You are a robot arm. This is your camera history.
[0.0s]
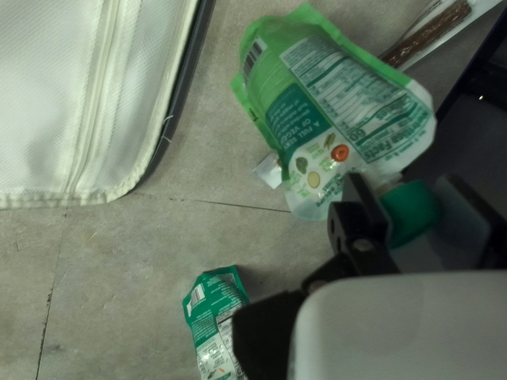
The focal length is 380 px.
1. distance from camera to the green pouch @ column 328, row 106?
Approximately 179 mm
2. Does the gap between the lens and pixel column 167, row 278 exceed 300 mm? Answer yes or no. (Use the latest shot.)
Yes
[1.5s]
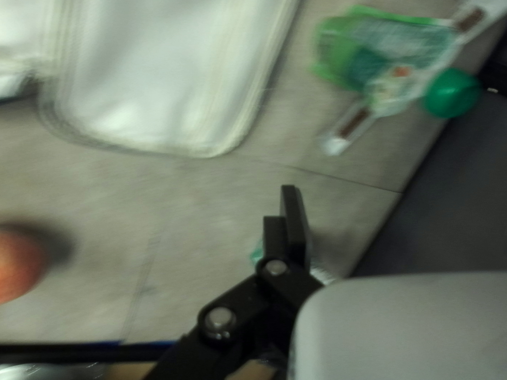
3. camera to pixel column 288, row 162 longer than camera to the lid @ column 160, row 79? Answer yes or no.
Yes
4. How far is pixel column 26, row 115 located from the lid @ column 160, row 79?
Approximately 119 mm
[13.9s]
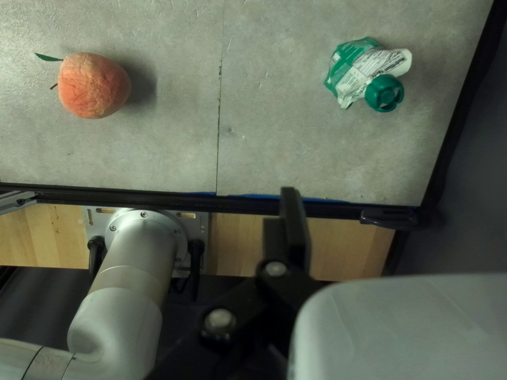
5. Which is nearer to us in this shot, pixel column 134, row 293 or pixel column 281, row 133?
Pixel column 134, row 293
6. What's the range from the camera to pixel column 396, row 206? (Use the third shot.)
Approximately 567 mm
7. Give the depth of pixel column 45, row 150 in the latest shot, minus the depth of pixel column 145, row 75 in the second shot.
212 mm
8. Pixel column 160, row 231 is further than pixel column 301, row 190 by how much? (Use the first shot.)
Approximately 162 mm
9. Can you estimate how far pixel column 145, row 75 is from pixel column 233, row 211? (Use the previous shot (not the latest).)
Approximately 196 mm
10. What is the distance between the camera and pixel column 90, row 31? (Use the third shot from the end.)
Approximately 213 mm
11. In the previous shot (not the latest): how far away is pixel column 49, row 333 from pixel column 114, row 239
Approximately 161 mm
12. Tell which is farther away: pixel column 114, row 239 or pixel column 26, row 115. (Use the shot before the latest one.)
Pixel column 114, row 239
